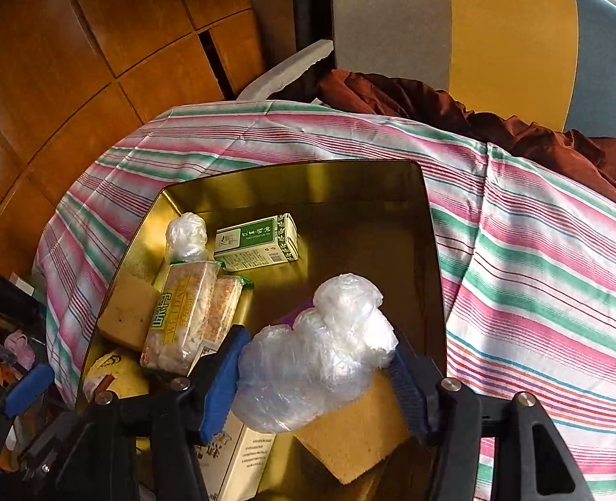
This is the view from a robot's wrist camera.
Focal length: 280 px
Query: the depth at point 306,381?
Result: About 8.9 cm.
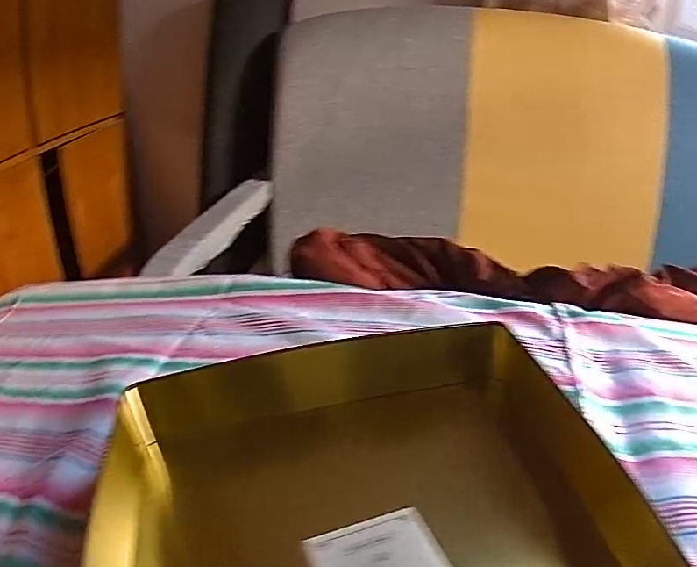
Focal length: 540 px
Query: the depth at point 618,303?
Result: About 50.6 cm.
